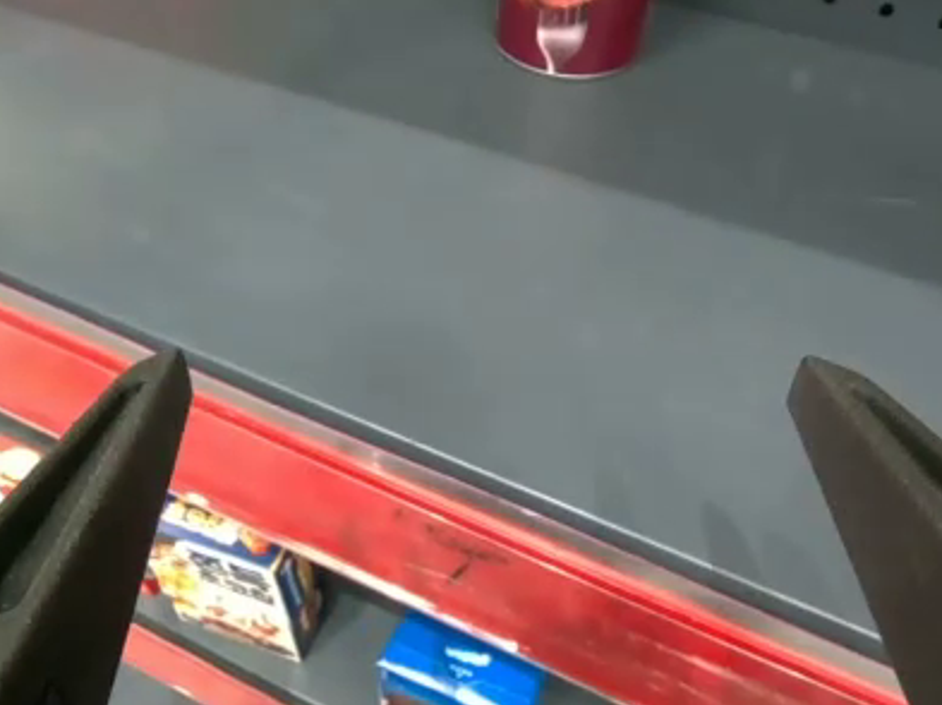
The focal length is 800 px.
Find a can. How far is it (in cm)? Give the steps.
Pixel: (574, 15)
Edges: (497, 25), (643, 25)
Size in pixels = 643 − 497 = 146 px
Physical size ≈ 6.3 cm
Depth = focal length × physical size ÷ size in pixels = 800 × 6.3 ÷ 146 = 34.5 cm
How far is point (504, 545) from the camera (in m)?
0.21
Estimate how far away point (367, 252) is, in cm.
26.9
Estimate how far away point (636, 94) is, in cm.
33.4
